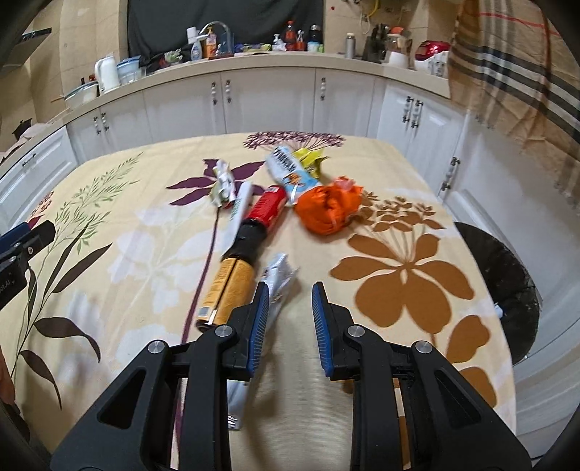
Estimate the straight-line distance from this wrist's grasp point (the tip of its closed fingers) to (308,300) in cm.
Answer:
2.4

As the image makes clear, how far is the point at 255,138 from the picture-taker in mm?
361

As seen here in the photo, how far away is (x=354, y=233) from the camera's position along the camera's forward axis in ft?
0.636

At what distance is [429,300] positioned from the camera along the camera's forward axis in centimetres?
14.2

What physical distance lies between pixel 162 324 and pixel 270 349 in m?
0.079

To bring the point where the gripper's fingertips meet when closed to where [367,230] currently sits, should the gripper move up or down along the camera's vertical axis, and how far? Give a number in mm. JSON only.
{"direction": "up", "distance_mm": 39}

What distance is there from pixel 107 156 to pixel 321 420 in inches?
24.24

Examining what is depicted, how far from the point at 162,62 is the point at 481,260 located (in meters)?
1.963

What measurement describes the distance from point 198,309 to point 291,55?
1036 millimetres

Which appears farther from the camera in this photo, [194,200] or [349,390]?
[194,200]

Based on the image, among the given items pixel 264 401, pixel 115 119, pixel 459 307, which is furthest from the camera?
pixel 115 119

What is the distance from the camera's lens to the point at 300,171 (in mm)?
227

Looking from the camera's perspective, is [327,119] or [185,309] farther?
[327,119]

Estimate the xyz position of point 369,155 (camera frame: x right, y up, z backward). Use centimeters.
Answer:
(12.1, 12.0, -31.4)

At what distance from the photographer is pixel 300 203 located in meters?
0.188

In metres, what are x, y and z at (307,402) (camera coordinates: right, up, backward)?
(0.009, -0.094, -0.099)

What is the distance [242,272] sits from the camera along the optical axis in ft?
0.476

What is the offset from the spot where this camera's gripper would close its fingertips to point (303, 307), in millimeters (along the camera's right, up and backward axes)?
(7, -13, -15)

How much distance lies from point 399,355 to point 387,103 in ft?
3.712

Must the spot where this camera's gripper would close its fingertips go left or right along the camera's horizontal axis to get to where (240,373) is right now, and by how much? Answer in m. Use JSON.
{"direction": "left", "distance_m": 0.018}

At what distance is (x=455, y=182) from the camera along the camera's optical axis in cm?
53.4

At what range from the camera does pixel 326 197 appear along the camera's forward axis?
6.78 inches

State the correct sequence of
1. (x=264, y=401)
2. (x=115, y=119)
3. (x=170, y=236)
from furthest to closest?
1. (x=115, y=119)
2. (x=170, y=236)
3. (x=264, y=401)

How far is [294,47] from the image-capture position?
1.137m

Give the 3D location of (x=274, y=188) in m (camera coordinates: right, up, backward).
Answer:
(-0.015, 0.042, -0.204)

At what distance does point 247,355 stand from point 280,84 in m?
1.085

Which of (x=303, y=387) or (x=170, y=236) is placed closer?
(x=303, y=387)
